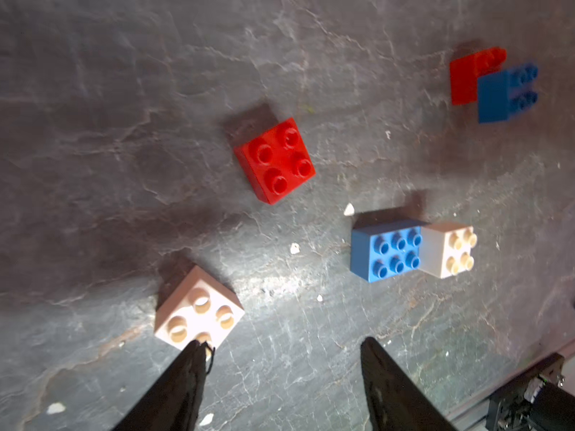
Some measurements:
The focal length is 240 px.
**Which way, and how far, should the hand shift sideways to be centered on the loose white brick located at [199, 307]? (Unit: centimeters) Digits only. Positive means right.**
-4.1

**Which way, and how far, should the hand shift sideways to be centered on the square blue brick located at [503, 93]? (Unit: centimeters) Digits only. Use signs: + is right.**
15.4

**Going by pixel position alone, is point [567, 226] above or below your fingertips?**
above

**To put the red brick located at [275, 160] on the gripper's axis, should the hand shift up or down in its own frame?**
up

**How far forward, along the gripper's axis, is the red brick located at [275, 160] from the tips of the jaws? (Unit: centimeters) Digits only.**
6.0

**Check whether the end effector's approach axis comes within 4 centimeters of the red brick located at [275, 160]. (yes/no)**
no

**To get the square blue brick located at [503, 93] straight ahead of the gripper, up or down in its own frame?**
up

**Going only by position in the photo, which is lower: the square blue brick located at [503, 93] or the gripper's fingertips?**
the gripper's fingertips

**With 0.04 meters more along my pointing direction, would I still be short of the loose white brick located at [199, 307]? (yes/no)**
no

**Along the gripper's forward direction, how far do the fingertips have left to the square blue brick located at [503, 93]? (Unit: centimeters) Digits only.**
12.4

